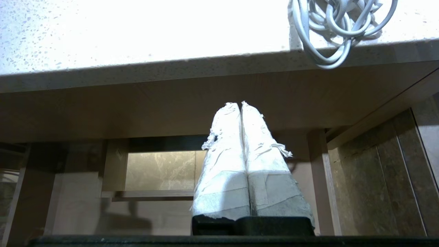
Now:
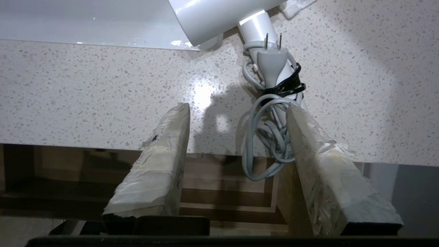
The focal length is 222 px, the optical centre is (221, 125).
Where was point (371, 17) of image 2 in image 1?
out of view
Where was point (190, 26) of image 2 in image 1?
out of view
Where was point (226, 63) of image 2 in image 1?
out of view
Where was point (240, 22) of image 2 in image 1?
out of view
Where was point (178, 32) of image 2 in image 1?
out of view
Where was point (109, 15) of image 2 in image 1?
out of view
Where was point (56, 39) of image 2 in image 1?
out of view
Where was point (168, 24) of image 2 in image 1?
out of view
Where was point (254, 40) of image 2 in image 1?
out of view
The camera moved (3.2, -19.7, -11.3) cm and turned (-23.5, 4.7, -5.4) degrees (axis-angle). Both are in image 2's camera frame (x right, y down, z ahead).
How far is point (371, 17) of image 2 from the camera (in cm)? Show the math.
Same point in image 1: out of view, so can't triangulate
Depth by eye ≈ 28.6 cm
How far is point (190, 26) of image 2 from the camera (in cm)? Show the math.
Same point in image 1: out of view, so can't triangulate
Depth by eye ≈ 23.4 cm
